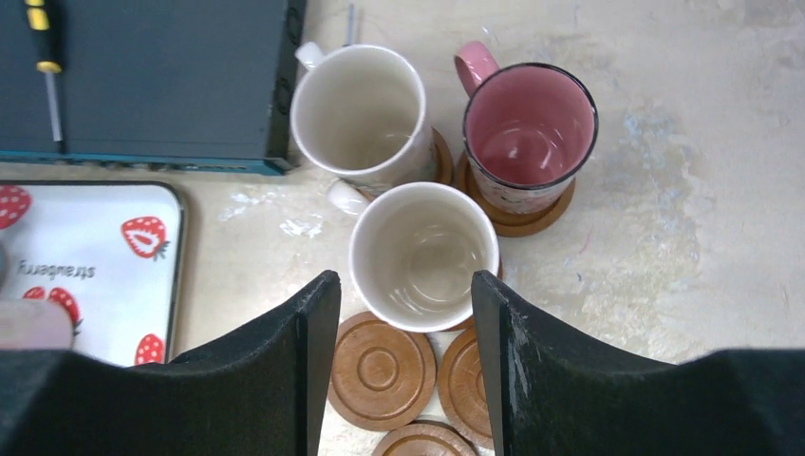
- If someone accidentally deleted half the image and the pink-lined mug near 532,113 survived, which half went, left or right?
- Left.
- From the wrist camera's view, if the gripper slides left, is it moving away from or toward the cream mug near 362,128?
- Toward.
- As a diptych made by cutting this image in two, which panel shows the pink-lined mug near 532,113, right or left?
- Right.
